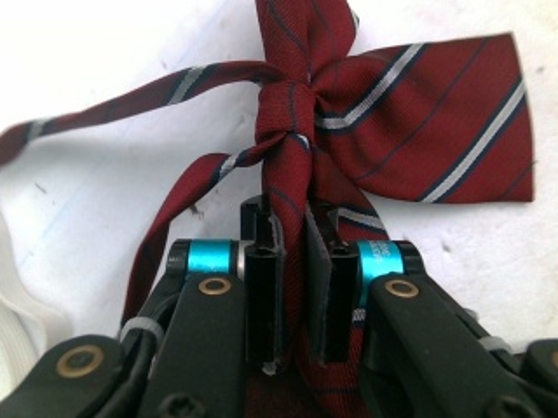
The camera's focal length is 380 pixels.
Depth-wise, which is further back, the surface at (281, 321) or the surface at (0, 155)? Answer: the surface at (0, 155)
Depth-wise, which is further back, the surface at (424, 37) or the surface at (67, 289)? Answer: the surface at (424, 37)
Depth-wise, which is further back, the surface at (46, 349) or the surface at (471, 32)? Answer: the surface at (471, 32)
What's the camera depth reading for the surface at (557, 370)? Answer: 56 mm
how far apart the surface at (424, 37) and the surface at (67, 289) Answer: 163 mm
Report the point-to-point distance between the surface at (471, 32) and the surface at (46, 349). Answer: 195 mm
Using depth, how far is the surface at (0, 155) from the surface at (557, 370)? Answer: 163 mm
